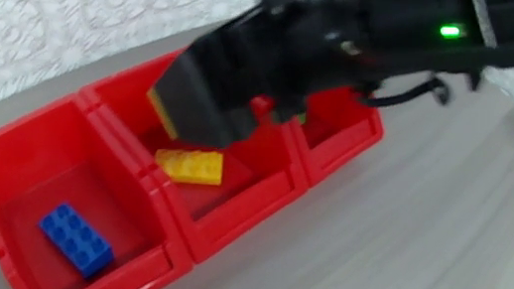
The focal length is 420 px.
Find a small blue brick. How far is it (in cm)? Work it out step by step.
Position in the image: (76, 238)
Edge pixels: (62, 253), (92, 226)
Span in pixels = √((92 - 62)² + (253 - 226)²) = 40 px
True span ≈ 3.3 cm
Distance from the camera = focal length · true span / span in pixels = 420 · 3.3 / 40 = 34.6 cm
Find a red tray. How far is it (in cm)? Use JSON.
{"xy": [49, 159], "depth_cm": 37.2}
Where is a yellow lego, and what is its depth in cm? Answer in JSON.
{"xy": [184, 165], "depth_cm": 38.5}
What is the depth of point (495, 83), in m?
0.589
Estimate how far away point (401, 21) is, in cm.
17.0
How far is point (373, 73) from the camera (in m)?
0.197
